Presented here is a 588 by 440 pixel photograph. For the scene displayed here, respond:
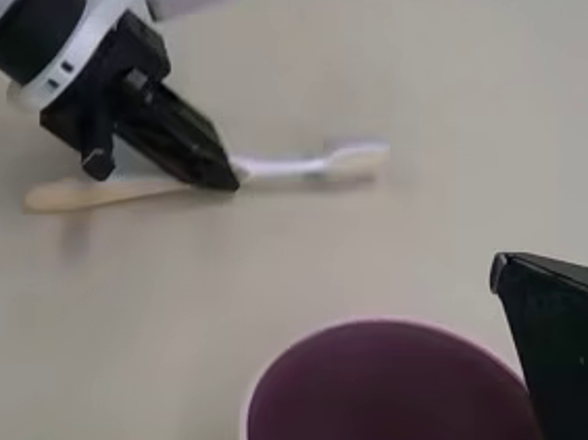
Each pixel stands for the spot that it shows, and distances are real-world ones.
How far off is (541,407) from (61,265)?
1.038 ft

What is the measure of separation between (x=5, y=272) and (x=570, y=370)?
1.082ft

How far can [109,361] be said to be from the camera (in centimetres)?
34.3

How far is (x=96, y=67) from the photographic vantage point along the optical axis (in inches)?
13.71

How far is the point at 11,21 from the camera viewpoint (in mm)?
330

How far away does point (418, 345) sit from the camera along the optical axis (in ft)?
0.763

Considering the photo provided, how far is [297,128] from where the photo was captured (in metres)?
0.472

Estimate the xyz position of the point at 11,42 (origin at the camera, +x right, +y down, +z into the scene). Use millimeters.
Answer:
(-119, -75, 334)

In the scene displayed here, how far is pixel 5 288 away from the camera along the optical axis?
36.8 cm

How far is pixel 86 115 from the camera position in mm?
357

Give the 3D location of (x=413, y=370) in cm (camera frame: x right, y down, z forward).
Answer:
(3.3, 4.2, 23.8)

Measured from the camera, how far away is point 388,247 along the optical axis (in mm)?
405

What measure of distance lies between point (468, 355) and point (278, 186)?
21.8 cm

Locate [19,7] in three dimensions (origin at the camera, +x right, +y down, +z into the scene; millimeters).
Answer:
(-114, -89, 330)

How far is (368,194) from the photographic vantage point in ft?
1.423
